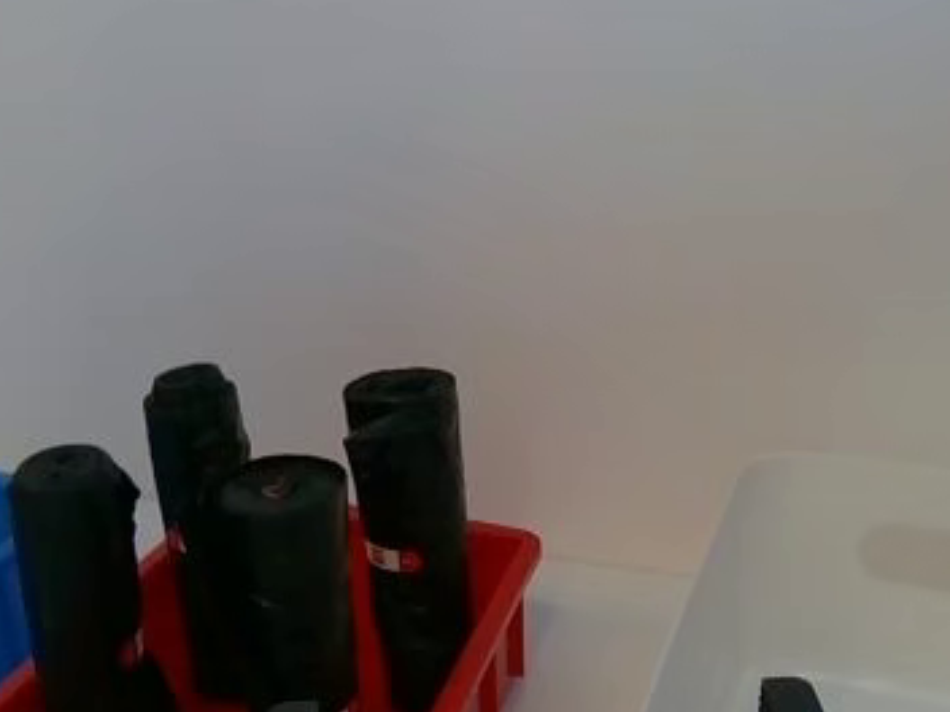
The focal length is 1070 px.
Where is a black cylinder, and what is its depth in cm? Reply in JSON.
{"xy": [403, 411], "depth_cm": 42.9}
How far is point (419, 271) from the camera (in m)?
0.589
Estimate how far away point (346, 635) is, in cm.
37.2
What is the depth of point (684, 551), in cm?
60.9
